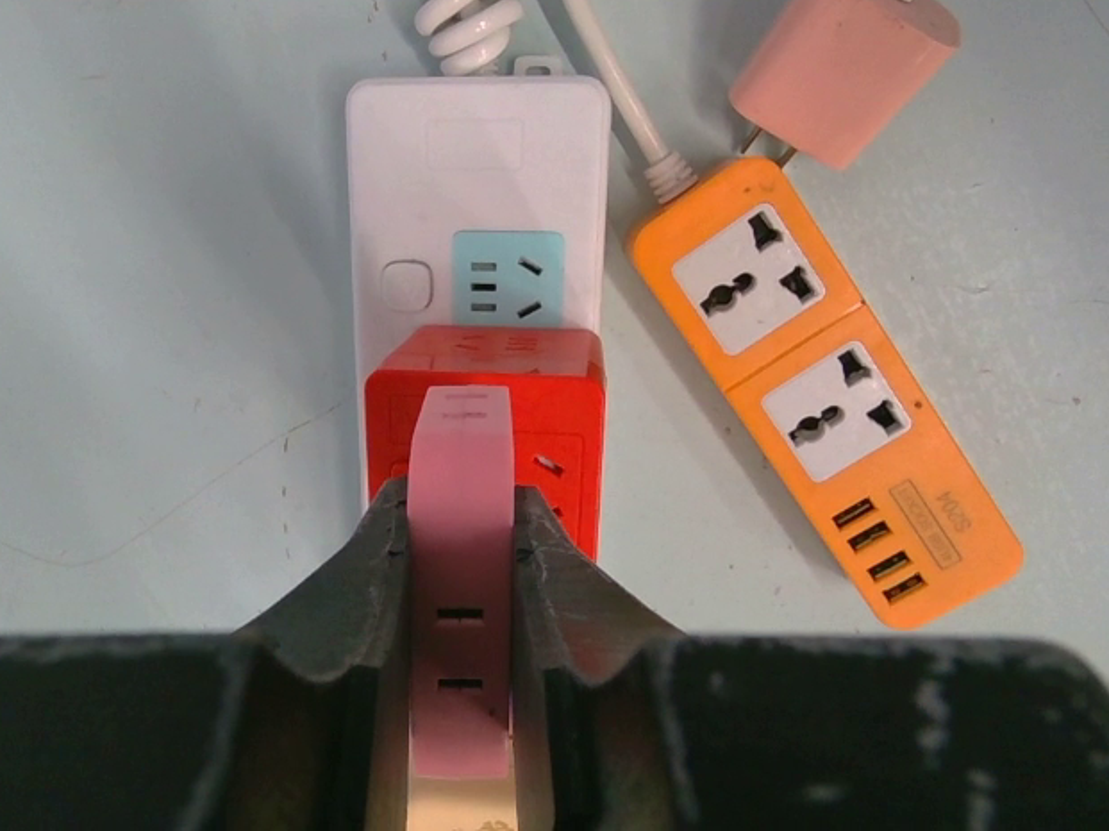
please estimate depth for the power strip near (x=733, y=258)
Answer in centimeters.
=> 22.5 cm
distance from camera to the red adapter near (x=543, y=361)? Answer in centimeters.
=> 19.4 cm
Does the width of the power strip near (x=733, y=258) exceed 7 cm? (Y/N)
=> N
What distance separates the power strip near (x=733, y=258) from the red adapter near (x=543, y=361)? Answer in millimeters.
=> 74 mm
